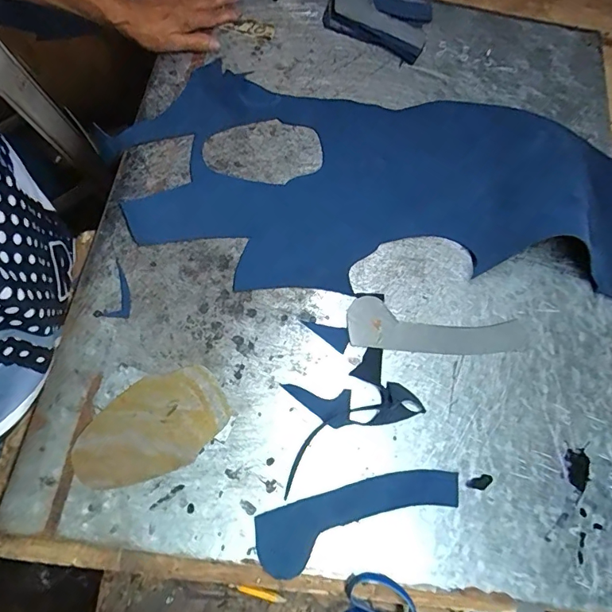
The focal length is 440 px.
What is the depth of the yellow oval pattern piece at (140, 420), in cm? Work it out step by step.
Edges: (70, 460), (225, 396)
Physical size ≈ 16.1 cm
Apparent size = sqrt((225 - 70)^2 + (460 - 396)^2) = 168 px
Depth = focal length * physical size / apparent size = 440 * 16.1 / 168 = 42.2 cm
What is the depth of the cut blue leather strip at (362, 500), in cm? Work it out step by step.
Edges: (256, 554), (458, 482)
Physical size ≈ 20.8 cm
Apparent size = sqrt((458 - 256)^2 + (554 - 482)^2) = 214 px
Depth = focal length * physical size / apparent size = 440 * 20.8 / 214 = 42.8 cm
